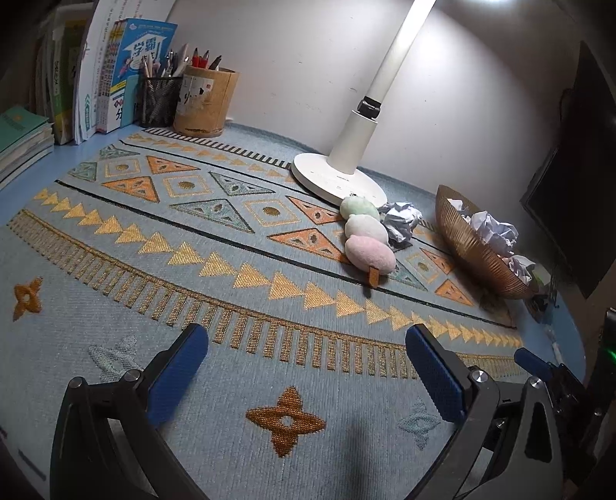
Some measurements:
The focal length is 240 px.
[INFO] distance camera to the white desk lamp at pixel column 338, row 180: 32.6 cm
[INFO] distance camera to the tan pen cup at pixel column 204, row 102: 28.4 cm
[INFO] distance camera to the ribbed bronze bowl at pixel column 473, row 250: 25.9 cm
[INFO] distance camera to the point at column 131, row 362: 9.5 cm
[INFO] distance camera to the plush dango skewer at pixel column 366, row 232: 23.1 cm
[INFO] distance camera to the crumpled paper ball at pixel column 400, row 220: 27.3 cm
